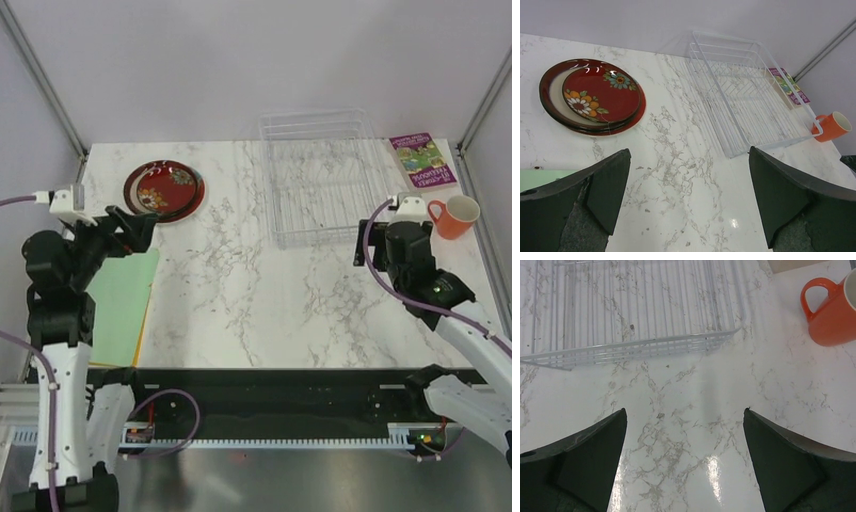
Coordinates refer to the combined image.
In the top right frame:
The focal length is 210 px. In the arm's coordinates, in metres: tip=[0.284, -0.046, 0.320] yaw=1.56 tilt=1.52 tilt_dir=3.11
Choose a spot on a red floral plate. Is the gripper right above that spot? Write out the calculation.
Red floral plate: pixel (601, 94)
Spot straight below the gripper: (633, 229)
Gap right in the image: about -0.119 m
Gap up in the image: about 0.260 m
Image right, in the arm's axes = (cos(yaw), sin(yaw)) = (cos(1.56), sin(1.56)) = (0.011, 1.000)
Image up, in the arm's axes = (-sin(yaw), cos(yaw)) = (-1.000, 0.011)
Move = gap right * image right + gap up * image up = -0.119 * (0.011, 1.000) + 0.260 * (-1.000, 0.011) = (-0.261, -0.116) m
Goal = tip + move = (0.284, -0.046) + (-0.261, -0.116) = (0.023, -0.162) m
Length of the move = sqrt((-0.261)^2 + (-0.116)^2) = 0.286 m
Lined up (within 0.02 m)? 0.286 >= 0.02, so no
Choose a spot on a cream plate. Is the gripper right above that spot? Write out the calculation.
Cream plate: pixel (554, 90)
Spot straight below the gripper: (633, 229)
Gap right in the image: about -0.206 m
Gap up in the image: about 0.238 m
Image right, in the arm's axes = (cos(yaw), sin(yaw)) = (cos(1.56), sin(1.56)) = (0.011, 1.000)
Image up, in the arm's axes = (-sin(yaw), cos(yaw)) = (-1.000, 0.011)
Move = gap right * image right + gap up * image up = -0.206 * (0.011, 1.000) + 0.238 * (-1.000, 0.011) = (-0.240, -0.203) m
Goal = tip + move = (0.284, -0.046) + (-0.240, -0.203) = (0.044, -0.249) m
Length of the move = sqrt((-0.240)^2 + (-0.203)^2) = 0.314 m
Lined up (within 0.02 m)? 0.314 >= 0.02, so no
